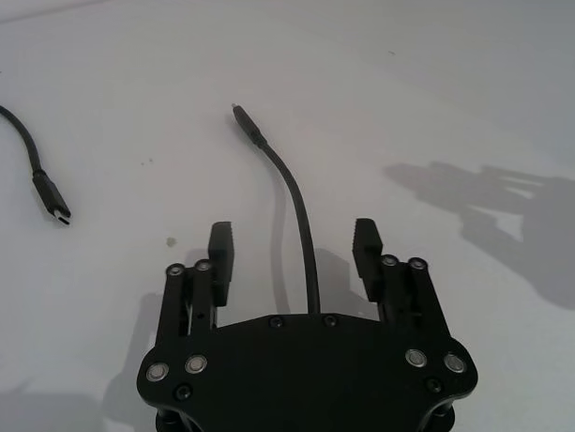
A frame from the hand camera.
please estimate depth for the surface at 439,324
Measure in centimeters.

That's 12.5 centimeters.

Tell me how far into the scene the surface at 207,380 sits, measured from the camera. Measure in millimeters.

I'd estimate 97 millimeters.

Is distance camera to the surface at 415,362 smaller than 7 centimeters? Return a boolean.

false

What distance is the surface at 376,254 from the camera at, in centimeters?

About 15.3 centimeters from the camera.

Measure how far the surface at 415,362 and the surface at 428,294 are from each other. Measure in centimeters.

Around 4.0 centimeters.

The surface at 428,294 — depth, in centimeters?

I'd estimate 13.6 centimeters.

